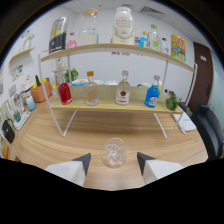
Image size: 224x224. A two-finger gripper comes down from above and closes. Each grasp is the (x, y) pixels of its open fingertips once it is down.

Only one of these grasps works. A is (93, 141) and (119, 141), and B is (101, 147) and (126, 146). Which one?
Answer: B

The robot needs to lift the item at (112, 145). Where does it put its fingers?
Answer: [[100, 152], [128, 155]]

